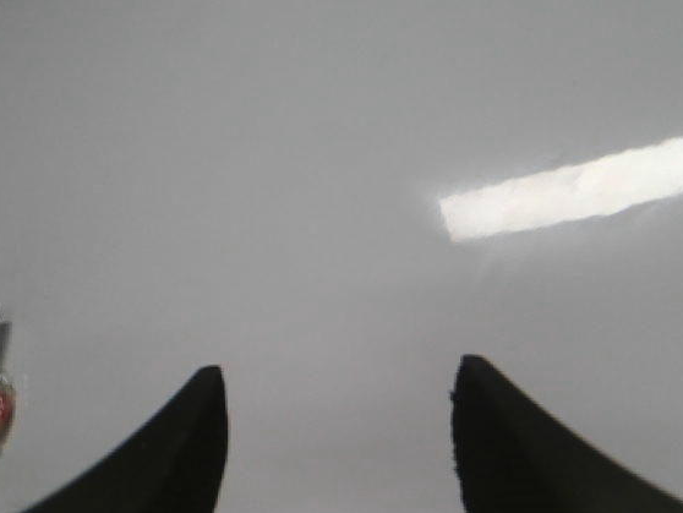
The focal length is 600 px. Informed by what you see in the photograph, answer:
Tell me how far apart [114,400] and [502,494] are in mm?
302

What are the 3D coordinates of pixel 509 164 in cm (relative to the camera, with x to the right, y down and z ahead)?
(8.4, -4.6, 29.7)

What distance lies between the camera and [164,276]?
360 millimetres

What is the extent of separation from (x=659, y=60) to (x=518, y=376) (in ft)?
0.538

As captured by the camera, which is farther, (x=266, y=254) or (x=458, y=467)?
(x=266, y=254)

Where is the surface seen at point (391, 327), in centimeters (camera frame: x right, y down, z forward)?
(2.5, 3.5, 29.7)

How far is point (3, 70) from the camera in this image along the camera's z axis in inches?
19.53

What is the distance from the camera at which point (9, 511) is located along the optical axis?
1.148ft

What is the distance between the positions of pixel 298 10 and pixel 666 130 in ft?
0.761

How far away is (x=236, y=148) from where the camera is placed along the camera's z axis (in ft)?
1.211

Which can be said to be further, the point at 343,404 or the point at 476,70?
the point at 476,70

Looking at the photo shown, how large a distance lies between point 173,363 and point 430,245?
0.158 metres

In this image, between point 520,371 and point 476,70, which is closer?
point 520,371

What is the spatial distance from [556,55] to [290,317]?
0.632 feet

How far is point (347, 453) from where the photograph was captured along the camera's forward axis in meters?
0.288

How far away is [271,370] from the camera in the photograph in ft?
1.032

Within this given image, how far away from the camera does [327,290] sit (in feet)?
1.035

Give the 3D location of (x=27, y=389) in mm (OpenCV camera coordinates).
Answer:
(-192, 82, 373)

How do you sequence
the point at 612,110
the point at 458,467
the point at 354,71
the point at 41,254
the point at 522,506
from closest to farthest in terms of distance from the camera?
the point at 522,506 → the point at 458,467 → the point at 612,110 → the point at 354,71 → the point at 41,254

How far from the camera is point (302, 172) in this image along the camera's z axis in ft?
1.129

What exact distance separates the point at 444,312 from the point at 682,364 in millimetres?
99

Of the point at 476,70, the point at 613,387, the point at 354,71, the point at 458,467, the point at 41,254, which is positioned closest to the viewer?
the point at 458,467

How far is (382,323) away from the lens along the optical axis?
0.980 feet
